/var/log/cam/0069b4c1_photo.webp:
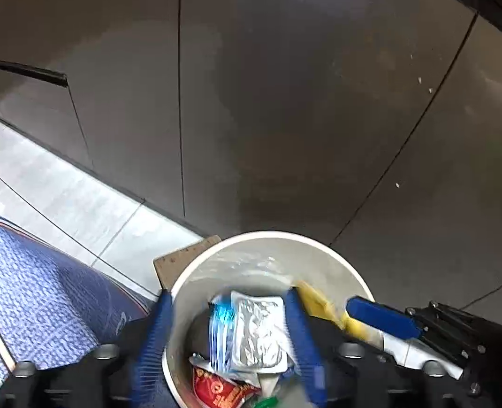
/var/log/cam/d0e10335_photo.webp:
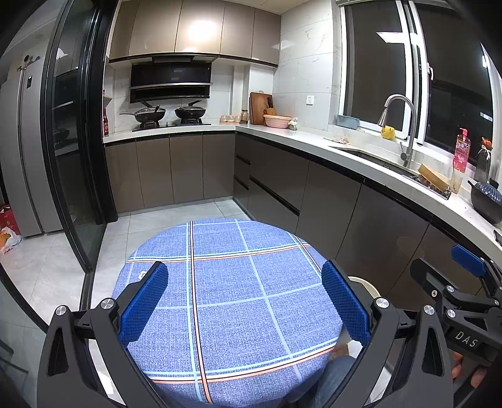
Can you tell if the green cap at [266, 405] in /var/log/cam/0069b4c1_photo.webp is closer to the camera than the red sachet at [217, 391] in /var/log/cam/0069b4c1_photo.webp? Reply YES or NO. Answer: NO
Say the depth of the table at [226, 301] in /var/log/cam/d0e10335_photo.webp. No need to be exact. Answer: 38 centimetres
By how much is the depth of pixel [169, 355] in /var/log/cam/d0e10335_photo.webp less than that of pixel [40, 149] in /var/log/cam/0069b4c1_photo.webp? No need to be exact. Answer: 63 centimetres
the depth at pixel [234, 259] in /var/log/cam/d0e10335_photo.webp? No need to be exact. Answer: 50 centimetres
